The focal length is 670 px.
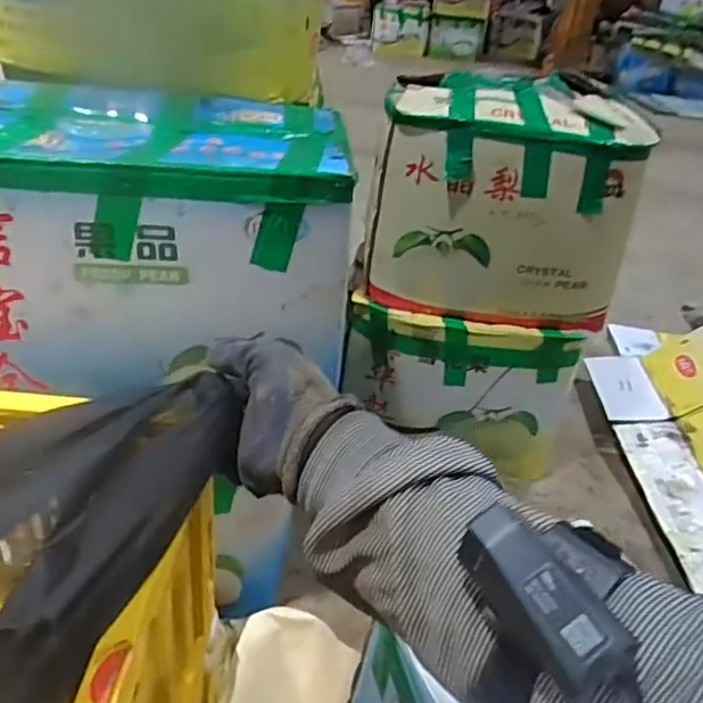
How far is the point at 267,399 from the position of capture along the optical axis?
405 mm

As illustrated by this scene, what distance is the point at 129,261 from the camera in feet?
2.352

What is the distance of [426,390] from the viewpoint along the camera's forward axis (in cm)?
139.7

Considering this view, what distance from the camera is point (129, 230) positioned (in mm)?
703

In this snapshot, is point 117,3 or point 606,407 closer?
point 117,3

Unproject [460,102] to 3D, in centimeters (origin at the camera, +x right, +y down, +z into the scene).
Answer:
(19.1, -43.6, 118.2)

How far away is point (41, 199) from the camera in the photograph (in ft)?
2.234

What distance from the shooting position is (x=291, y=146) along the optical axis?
78.6 cm

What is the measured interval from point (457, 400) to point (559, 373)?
218 millimetres

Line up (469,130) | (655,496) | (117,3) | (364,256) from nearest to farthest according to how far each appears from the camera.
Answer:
(117,3)
(469,130)
(364,256)
(655,496)

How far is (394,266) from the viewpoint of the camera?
129.2 centimetres

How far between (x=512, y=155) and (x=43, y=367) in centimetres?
79.1

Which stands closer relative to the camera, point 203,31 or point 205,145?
point 205,145

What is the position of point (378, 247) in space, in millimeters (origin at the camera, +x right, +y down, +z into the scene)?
(51, -200, 1295)

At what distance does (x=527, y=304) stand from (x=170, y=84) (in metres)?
0.748

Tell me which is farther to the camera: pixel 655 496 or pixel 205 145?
pixel 655 496

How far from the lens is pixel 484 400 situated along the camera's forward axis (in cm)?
139.8

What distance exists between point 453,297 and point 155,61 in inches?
25.83

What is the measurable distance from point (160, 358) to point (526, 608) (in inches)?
23.81

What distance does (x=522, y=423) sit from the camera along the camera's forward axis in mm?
1413

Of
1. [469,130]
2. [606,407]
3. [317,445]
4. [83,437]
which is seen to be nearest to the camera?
[317,445]

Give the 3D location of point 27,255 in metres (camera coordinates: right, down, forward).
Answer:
(-0.340, -0.101, 0.707)

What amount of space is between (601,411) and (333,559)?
5.455ft
